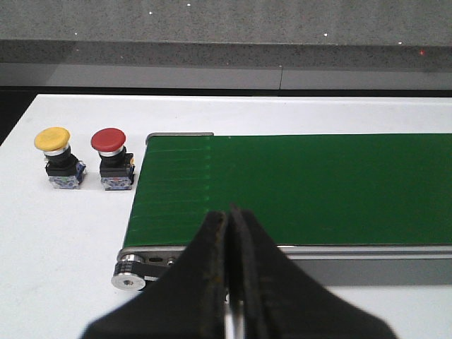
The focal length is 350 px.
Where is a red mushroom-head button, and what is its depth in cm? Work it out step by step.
Location: (109, 139)
Endpoints: (91, 139), (125, 139)
Size in pixels = 125 − 91 = 34 px
Real size ≈ 3.7 cm
Distance = focal length × real size / size in pixels = 350 × 3.7 / 34 = 38.1 cm
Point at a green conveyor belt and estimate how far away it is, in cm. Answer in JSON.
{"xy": [358, 188], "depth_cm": 34.8}
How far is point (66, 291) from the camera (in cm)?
34.0
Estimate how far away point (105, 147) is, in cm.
38.6
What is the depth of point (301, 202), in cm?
33.6
